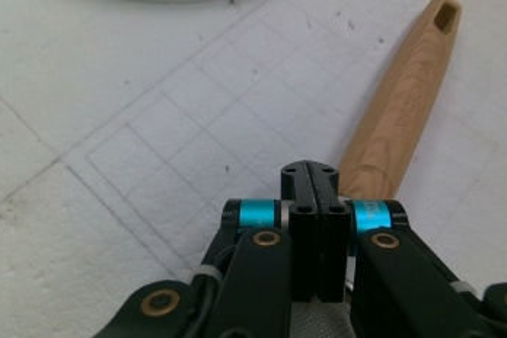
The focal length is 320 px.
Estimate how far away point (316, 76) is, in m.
0.140
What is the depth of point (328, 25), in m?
0.152
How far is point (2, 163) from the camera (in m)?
0.115
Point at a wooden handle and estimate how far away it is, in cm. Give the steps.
Position in the image: (391, 126)
Opposite edges: (377, 88), (428, 111)
Size in pixels = sqrt((428 - 377)^2 + (111 - 88)^2) = 56 px
True size: about 2.1 cm
Depth = focal length * true size / size in pixels = 320 * 2.1 / 56 = 12.0 cm
